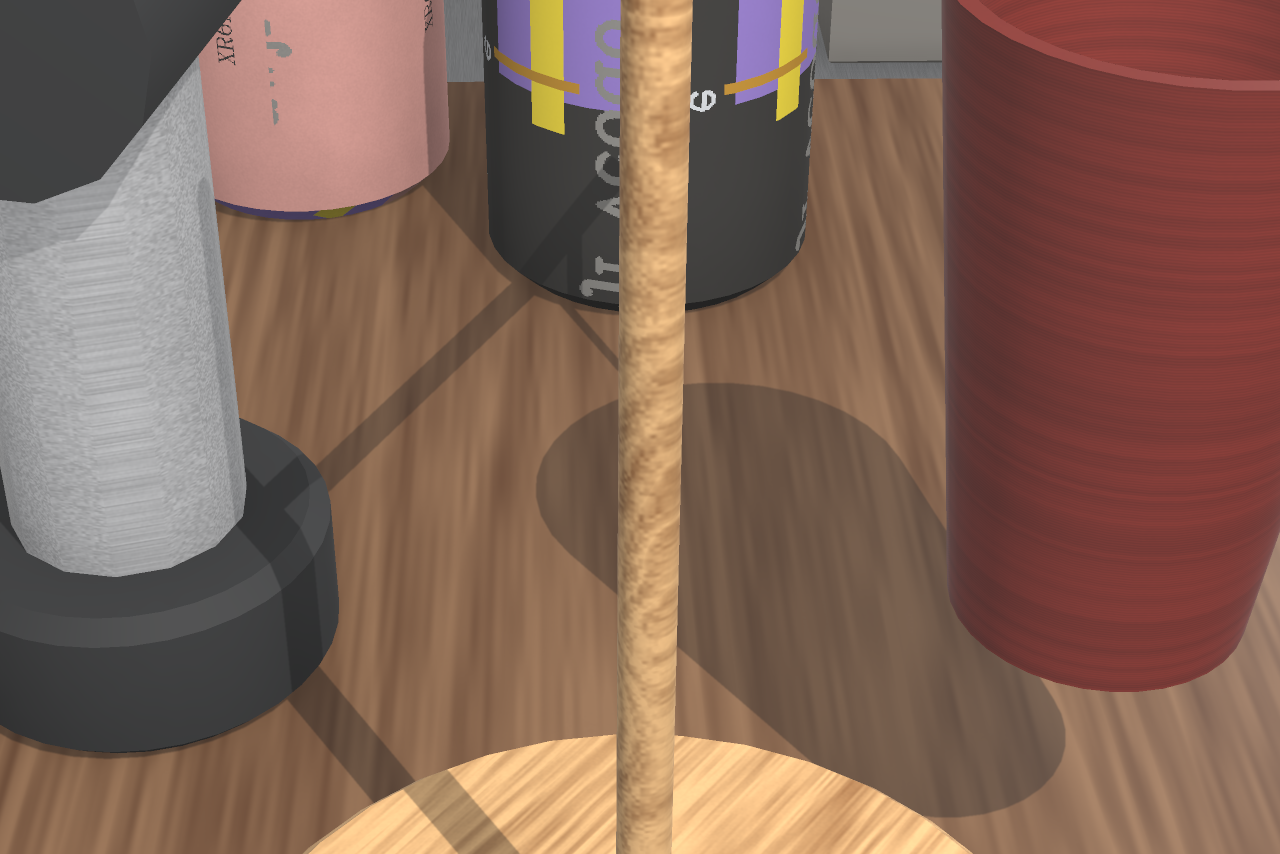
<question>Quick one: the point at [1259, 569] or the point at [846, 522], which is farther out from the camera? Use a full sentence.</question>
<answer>Of the two, the point at [846, 522] and the point at [1259, 569], the farther is the point at [846, 522].</answer>
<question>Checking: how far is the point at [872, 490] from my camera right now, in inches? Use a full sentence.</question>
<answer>The camera sees the point at [872, 490] at a depth of 20.6 inches.</answer>
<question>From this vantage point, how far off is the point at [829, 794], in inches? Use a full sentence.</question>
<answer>Looking through the camera, the point at [829, 794] is about 16.5 inches away.</answer>
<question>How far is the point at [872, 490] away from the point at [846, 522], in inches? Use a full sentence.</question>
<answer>The vector from the point at [872, 490] to the point at [846, 522] has a length of 0.6 inches.</answer>
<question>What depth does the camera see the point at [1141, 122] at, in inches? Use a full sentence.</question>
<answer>From the look of it, the point at [1141, 122] is 11.7 inches from the camera.</answer>
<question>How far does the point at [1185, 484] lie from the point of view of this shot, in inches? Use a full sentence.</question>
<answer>The distance from the camera to the point at [1185, 484] is 13.3 inches.</answer>
